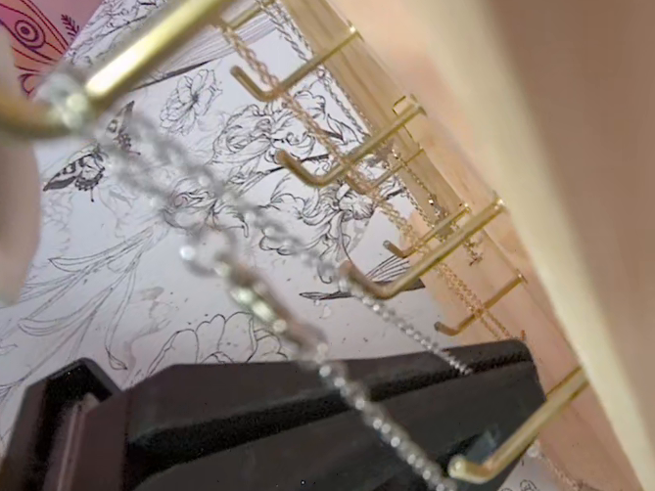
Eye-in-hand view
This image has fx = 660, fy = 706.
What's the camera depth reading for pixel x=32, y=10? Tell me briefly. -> Looks like 78.7 cm.
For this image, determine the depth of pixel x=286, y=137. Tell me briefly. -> Maybe 48.2 cm.
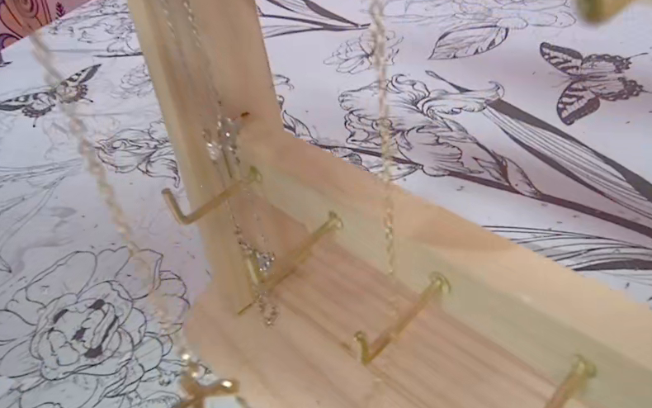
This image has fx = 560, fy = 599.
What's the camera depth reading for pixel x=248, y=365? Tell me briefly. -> Looks like 23.5 cm.
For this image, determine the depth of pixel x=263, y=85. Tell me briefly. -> Maybe 19.9 cm.
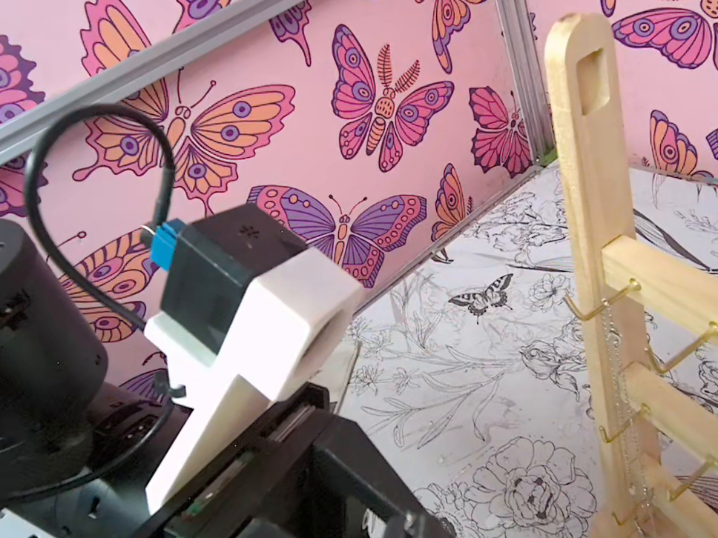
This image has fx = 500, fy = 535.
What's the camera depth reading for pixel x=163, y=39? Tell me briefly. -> Looks like 60.1 cm.
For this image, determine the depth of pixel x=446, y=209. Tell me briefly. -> Maybe 85.9 cm.
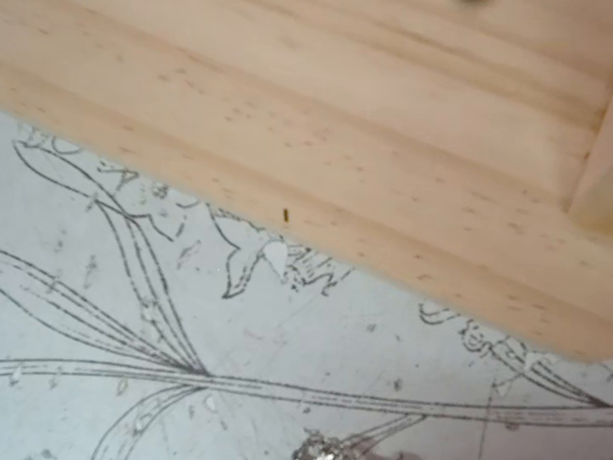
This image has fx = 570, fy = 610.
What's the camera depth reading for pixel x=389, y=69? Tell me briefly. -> Looks like 12.3 cm.
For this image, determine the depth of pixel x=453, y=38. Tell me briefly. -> Maybe 12.0 cm.
